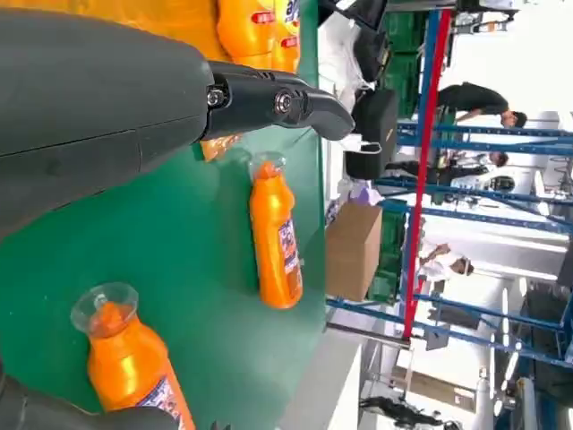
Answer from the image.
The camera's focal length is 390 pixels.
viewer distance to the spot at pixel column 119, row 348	342 millimetres
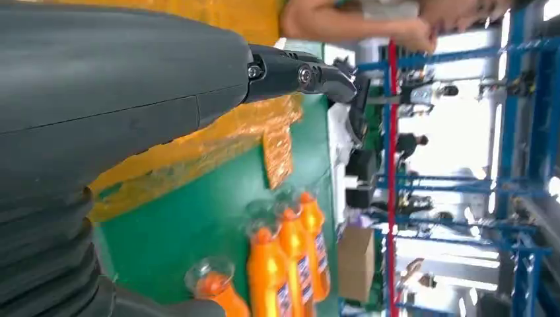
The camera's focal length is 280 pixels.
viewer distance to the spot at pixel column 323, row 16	577 millimetres
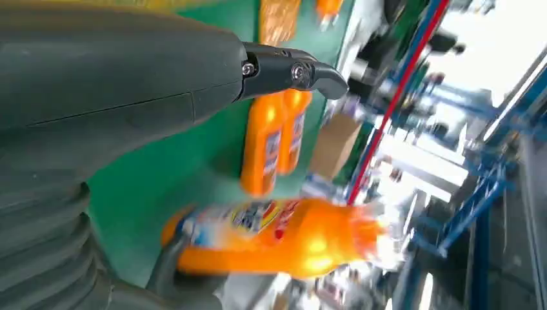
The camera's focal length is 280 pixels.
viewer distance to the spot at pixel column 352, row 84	1023 millimetres
